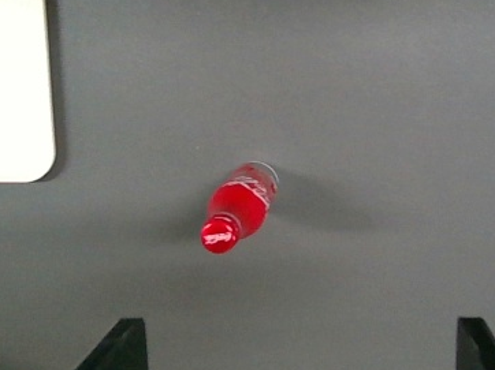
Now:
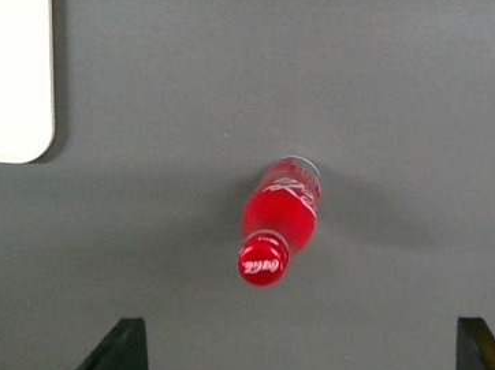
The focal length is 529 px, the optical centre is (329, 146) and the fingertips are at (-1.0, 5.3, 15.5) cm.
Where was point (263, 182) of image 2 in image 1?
[225, 181]
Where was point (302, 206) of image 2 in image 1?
[254, 196]
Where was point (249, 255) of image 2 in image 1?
[208, 232]
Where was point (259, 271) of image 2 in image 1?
[216, 241]
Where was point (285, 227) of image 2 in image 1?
[239, 212]
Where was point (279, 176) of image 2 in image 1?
[238, 175]
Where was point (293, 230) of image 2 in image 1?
[246, 214]
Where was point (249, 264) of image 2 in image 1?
[209, 236]
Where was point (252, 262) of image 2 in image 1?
[211, 235]
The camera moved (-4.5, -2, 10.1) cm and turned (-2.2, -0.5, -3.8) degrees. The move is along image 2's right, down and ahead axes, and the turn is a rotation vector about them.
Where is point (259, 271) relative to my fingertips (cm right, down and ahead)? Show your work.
Same point in image 1: (216, 241)
Lens distortion: small
With the camera's turn undone = (216, 241) rotated by (2.2, 0.5, 3.8) degrees = (216, 213)
Shift in y = 213 − 271 = -58 px
Pixels from centre = 213 − 146 = 67 px
Depth = (focal length × move down − pixels from centre × move ahead) ÷ shift = (529 × (-2) − 67 × 10.1) ÷ (-58) = (-1058 − 676.7) ÷ (-58) = -1734.7 ÷ (-58) = 29.9 cm
Right of the camera = (x − centre x) × depth ÷ focal length = (259 − 329) × 29.9 ÷ 529 = -4.0 cm
Down from the camera = (y − centre y) × depth ÷ focal length = (271 − 146) × 29.9 ÷ 529 = 7.1 cm
From the fingertips = (right, down, depth) − fingertips = (-4.0, 7.1, 29.9) − (-1.0, 5.3, 15.5) = (-3.0, 1.8, 14.4) cm
Would the fingertips close on that exact spot? no
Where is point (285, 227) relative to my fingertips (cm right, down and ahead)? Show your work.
Same point in image 1: (239, 212)
Lens distortion: small
With the camera's turn undone = (239, 212) rotated by (2.2, 0.5, 3.8) degrees = (241, 185)
Shift in x = 241 − 285 = -44 px
Pixels from centre = 241 − 329 = -88 px
Depth = (focal length × move right − pixels from centre × move ahead) ÷ shift = (529 × (-4.5) − (-88) × 10.1) ÷ (-44) = (-2380.5 − (-888.8)) ÷ (-44) = -1491.7 ÷ (-44) = 33.9 cm
Right of the camera = (x − centre x) × depth ÷ focal length = (285 − 329) × 33.9 ÷ 529 = -2.8 cm
Down from the camera = (y − centre y) × depth ÷ focal length = (227 − 146) × 33.9 ÷ 529 = 5.2 cm
From the fingertips = (right, down, depth) − fingertips = (-2.8, 5.2, 33.9) − (-1.0, 5.3, 15.5) = (-1.8, -0.1, 18.4) cm
Would the fingertips close on that exact spot? no
